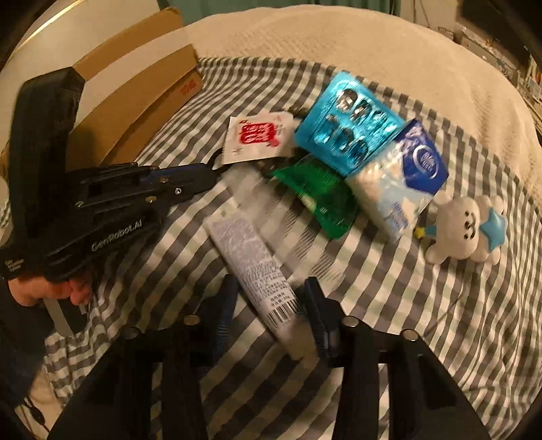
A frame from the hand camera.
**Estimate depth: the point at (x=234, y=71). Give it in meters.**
It's about 0.239 m away.

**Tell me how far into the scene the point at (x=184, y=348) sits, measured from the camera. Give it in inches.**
Its depth is about 2.4 in.

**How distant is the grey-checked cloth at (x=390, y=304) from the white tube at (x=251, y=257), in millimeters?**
Just about 94 mm.

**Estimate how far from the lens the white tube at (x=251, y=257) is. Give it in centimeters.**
The depth is 12.7 cm.

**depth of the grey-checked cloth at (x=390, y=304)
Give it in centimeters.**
Close to 10.9 cm.

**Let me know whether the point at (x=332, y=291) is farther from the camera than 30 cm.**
Nope.

